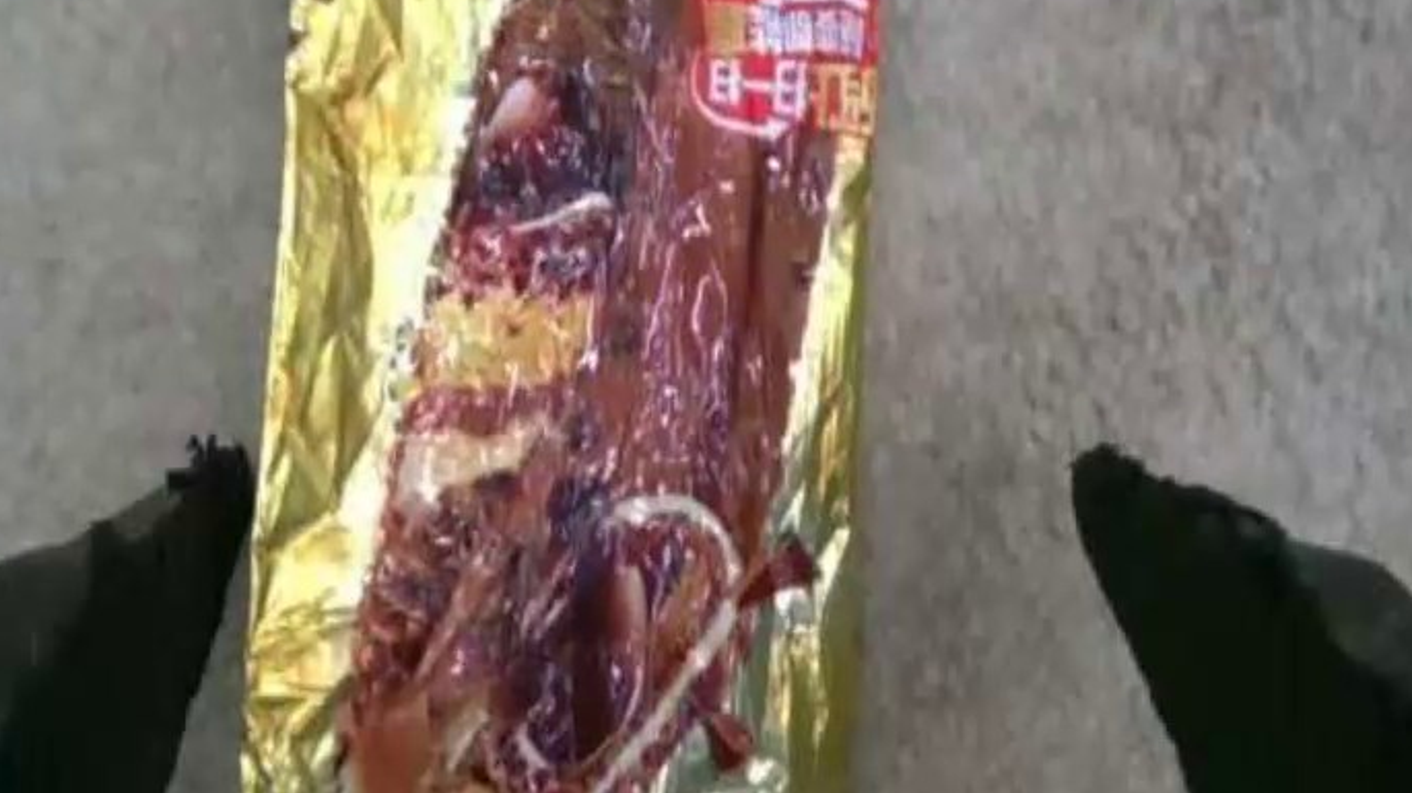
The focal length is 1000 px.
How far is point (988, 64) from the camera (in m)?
0.133
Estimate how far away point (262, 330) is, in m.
0.122
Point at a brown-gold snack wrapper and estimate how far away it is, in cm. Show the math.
Pixel: (551, 656)
Edges: (263, 432), (855, 451)
Apparent size = √((855 − 263)² + (451 − 432)²) = 592 px
True size ≈ 6.8 cm
Distance from the camera = focal length × true size ÷ apparent size = 1000 × 6.8 ÷ 592 = 11.5 cm
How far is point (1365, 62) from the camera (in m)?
0.139
